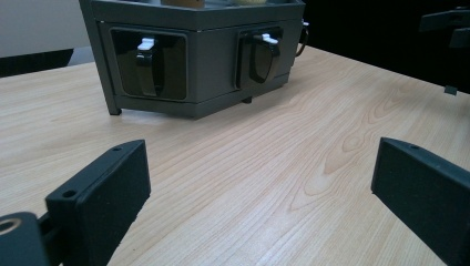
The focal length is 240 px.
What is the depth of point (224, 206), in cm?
24.8
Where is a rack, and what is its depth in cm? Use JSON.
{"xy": [214, 67], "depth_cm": 35.0}
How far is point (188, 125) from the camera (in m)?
0.374
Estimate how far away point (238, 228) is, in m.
0.227
